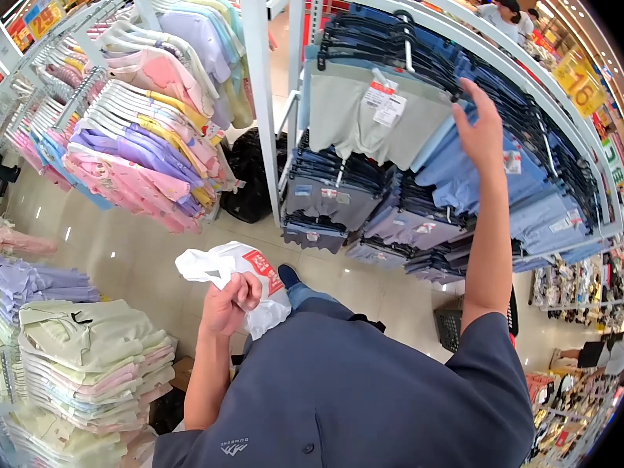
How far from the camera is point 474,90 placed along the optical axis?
0.249 metres

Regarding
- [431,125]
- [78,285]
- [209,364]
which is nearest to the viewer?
[209,364]

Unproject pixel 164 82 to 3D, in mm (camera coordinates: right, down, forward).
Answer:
(-389, -414, 463)

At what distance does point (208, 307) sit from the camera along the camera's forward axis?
1.129 ft

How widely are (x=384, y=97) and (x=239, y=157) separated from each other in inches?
47.34

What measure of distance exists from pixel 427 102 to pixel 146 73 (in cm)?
68.8

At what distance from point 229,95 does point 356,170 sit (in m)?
0.623

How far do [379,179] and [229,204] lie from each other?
3.328ft

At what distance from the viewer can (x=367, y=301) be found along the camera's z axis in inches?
55.44

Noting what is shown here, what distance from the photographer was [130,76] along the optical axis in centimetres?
43.6

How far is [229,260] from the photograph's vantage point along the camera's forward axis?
1.332ft

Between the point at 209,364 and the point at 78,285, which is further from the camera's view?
the point at 78,285

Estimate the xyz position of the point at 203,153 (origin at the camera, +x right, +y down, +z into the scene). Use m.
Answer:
(-0.334, -0.254, 0.667)

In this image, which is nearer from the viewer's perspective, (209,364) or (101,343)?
(209,364)

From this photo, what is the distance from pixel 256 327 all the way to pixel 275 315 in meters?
0.045

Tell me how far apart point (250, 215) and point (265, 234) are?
5.87 inches

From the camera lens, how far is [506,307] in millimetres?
275

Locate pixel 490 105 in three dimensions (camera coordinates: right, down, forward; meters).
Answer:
(0.266, -0.184, 0.239)

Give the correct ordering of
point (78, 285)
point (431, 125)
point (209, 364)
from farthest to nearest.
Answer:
point (78, 285) → point (431, 125) → point (209, 364)

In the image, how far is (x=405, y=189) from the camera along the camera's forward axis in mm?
706

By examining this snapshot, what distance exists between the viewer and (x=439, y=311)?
1.380 meters

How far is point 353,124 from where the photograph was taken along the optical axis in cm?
49.1

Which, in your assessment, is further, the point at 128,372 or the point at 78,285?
the point at 78,285
